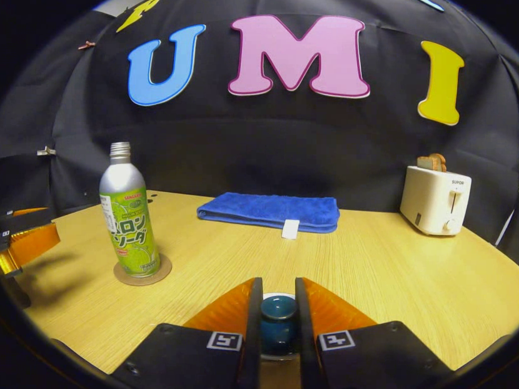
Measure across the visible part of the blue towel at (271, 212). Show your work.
True span ~ 37.4 cm
Endpoints: (197, 209), (339, 215)
Span in the image = sqrt((339 - 197)**2 + (215 - 209)**2) = 142 px
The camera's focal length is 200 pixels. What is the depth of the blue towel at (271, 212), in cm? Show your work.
Depth = focal length * true span / span in the image = 200 * 37.4 / 142 = 52.7 cm
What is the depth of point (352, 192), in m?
0.587
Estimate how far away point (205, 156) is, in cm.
61.0
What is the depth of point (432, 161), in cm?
40.0
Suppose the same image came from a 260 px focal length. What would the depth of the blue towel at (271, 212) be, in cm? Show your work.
Depth = focal length * true span / span in the image = 260 * 37.4 / 142 = 68.5 cm
